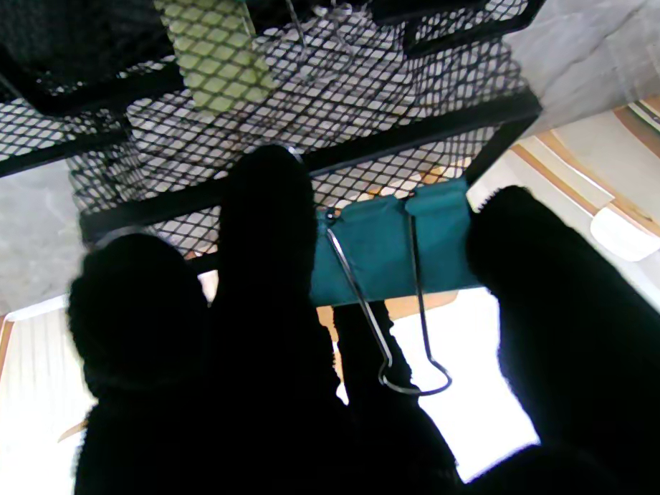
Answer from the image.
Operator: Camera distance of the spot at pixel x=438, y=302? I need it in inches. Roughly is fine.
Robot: 12
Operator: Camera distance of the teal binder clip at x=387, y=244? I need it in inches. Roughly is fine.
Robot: 4
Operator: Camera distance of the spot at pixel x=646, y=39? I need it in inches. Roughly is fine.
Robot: 11
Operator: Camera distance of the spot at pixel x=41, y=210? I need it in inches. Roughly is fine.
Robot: 9
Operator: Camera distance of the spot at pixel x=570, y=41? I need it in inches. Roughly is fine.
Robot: 9
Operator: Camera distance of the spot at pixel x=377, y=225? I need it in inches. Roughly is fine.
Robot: 4
